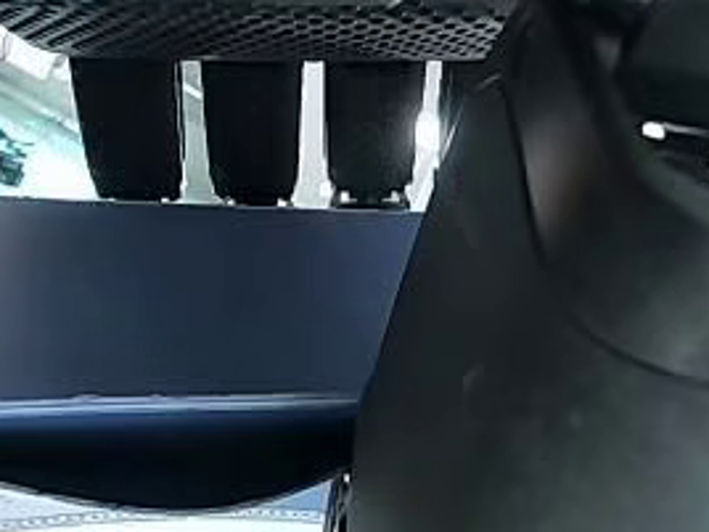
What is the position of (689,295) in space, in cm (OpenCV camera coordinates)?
(2.2, 0.2, 5.4)

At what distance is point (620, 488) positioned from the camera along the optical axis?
2.55 inches

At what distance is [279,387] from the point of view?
99mm

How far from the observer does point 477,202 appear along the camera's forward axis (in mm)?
64

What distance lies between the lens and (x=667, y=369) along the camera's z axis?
5.8 centimetres

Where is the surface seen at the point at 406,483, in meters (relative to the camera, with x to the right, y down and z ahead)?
(0.005, 0.020, 0.078)

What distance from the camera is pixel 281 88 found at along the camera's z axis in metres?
0.126

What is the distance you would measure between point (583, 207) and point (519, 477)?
24 millimetres

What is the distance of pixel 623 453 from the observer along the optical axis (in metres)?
0.063

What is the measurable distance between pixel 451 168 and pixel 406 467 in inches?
1.13

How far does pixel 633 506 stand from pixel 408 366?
2.2 cm

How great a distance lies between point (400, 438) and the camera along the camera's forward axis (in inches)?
3.06

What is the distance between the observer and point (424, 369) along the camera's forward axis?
0.240 ft

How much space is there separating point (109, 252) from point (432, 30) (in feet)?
0.171

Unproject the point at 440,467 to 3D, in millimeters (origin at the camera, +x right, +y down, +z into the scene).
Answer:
(8, 18, 73)

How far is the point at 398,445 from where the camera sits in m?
0.078
